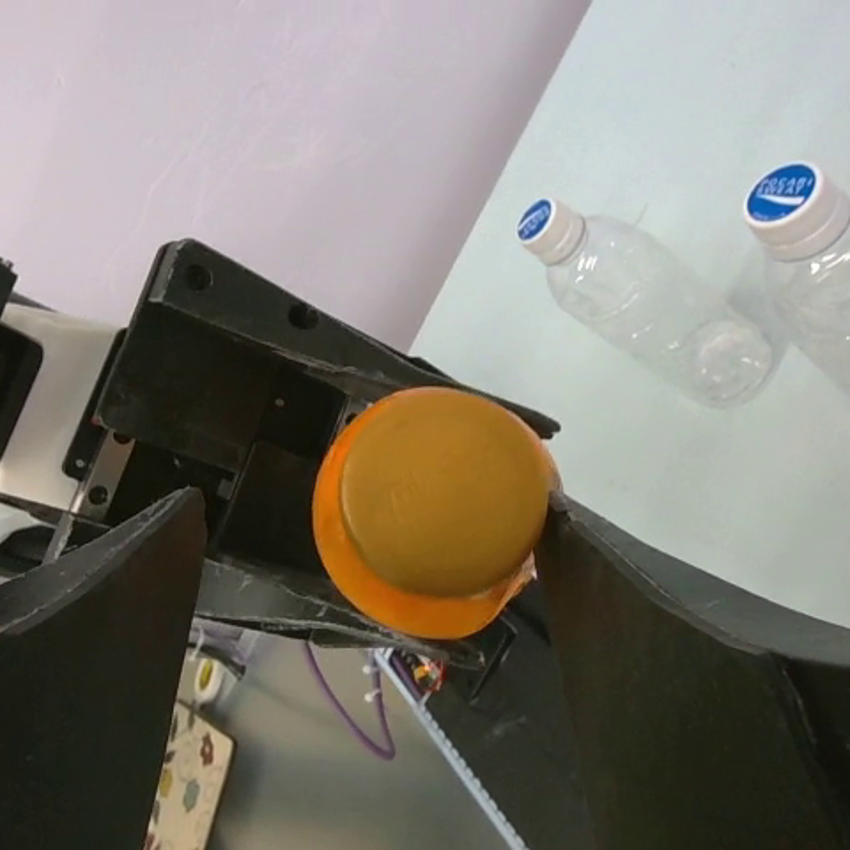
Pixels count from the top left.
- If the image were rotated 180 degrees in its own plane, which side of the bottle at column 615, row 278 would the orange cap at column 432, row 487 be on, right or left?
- right
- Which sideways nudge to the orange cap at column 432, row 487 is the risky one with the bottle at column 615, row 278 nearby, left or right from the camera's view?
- right
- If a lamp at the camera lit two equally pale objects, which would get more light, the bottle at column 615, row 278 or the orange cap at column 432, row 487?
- the orange cap
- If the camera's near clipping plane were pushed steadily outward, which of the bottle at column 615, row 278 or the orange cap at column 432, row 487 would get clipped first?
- the orange cap
